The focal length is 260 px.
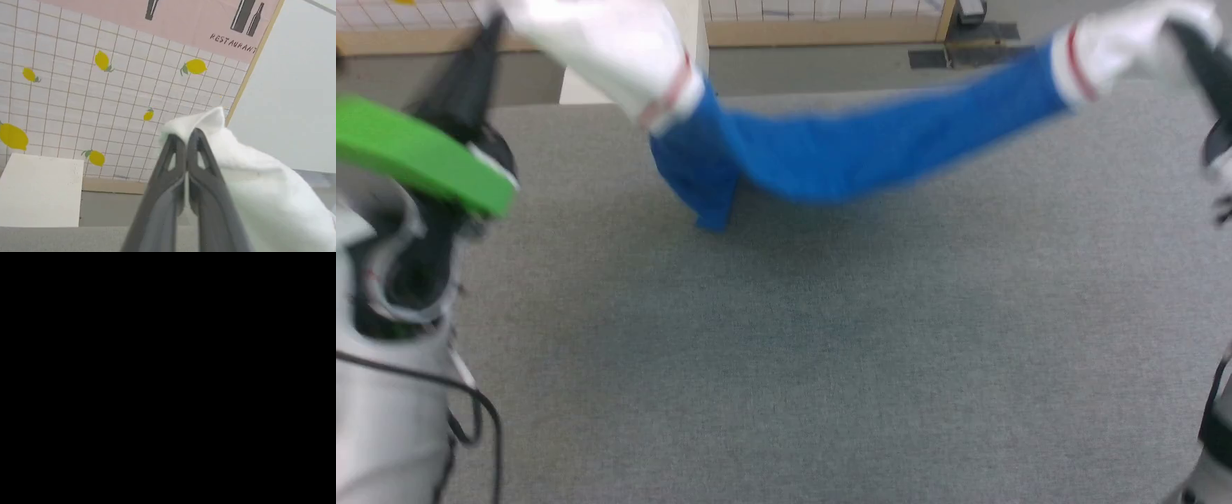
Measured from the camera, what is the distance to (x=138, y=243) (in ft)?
0.205

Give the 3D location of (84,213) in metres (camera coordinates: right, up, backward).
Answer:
(-0.284, -0.298, -0.905)

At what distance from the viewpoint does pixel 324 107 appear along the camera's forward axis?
1.321 metres

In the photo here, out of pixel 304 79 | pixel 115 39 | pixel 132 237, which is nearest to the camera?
pixel 132 237

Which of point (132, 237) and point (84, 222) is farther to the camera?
point (84, 222)

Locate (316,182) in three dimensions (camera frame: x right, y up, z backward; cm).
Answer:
(95.2, -36.0, -163.8)

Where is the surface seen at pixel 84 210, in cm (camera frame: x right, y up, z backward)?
(-29.0, -29.0, -91.9)

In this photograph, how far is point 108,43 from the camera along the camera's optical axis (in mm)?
729

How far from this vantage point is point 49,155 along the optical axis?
2.853ft

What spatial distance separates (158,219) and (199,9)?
2.515 feet

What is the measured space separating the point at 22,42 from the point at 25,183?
390mm

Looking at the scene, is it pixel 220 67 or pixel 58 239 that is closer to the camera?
pixel 58 239

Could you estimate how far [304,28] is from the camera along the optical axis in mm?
1060

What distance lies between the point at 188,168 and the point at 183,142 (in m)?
0.013

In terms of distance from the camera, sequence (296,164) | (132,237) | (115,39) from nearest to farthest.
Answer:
(132,237) < (115,39) < (296,164)

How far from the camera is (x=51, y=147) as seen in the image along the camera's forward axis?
33.58 inches

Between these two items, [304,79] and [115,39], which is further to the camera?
[304,79]

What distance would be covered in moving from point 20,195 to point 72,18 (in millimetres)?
495

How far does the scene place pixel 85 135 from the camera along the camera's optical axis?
2.820 ft

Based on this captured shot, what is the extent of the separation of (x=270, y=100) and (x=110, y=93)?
774mm

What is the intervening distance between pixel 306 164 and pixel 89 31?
141.2 cm

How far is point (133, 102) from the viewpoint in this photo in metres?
0.838

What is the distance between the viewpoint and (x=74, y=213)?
28.16 inches
